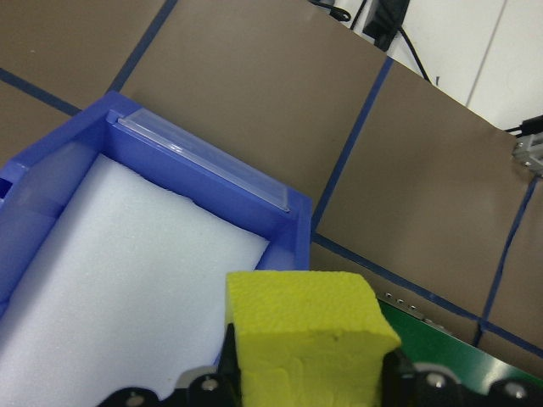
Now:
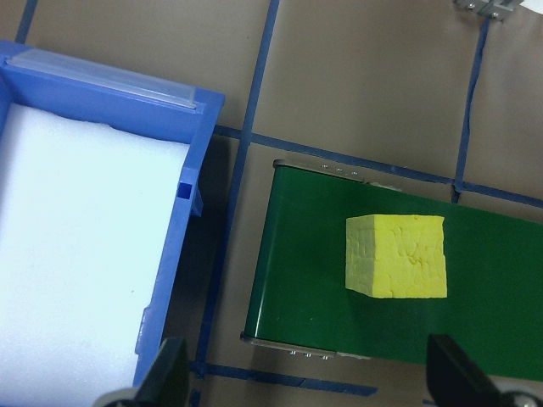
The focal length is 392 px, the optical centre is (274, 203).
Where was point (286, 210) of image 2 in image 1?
hidden
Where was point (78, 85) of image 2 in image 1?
[184, 163]
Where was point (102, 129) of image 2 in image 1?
[183, 202]
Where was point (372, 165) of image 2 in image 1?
[415, 289]
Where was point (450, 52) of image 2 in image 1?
[500, 199]
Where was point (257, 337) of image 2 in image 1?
out of view
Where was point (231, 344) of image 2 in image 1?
out of view
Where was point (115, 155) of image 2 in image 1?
[189, 231]
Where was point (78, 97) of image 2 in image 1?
[176, 171]
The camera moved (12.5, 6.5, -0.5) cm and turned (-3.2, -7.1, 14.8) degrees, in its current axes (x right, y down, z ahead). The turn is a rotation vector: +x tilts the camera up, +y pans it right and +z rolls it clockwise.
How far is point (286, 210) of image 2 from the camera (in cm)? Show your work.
Same point in image 1: hidden, so can't triangulate
Depth by eye ≈ 35.1 cm
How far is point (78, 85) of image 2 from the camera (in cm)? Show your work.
Same point in image 1: (184, 163)
Lens distortion: small
Without the rotation = (184, 163) rotated by (3.2, 7.1, -14.8) degrees = (223, 160)
Disparity in x = 223 - 78 = 145 px
Pixels from centre = 223 - 274 = -51 px
Depth = (focal length * move right - pixels from centre * move ahead) / disparity = (392 * 12.5 - (-51) * (-0.5)) / 145 = (4900 - 25.5) / 145 = 4874.5 / 145 = 33.6 cm
